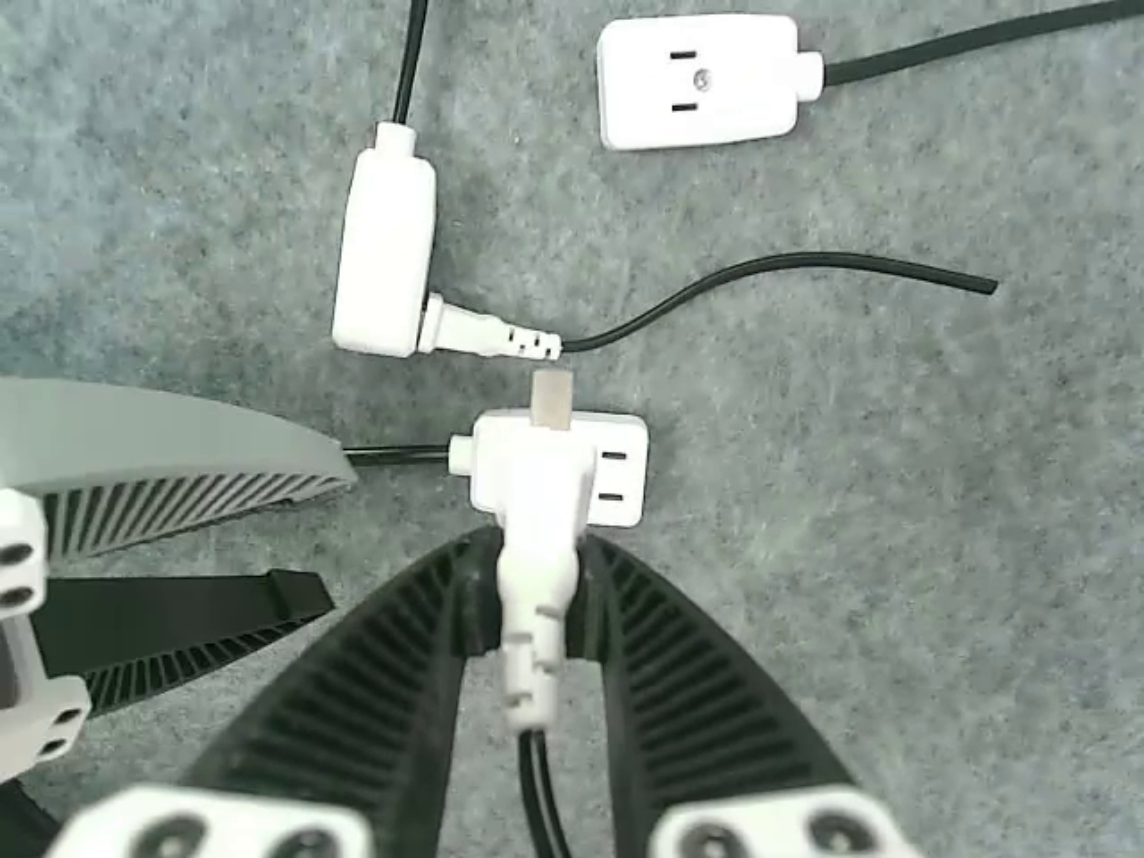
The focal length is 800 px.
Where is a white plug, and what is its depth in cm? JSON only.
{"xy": [689, 79], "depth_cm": 20.3}
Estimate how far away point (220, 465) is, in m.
0.140
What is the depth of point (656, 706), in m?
0.091
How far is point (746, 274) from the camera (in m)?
0.235
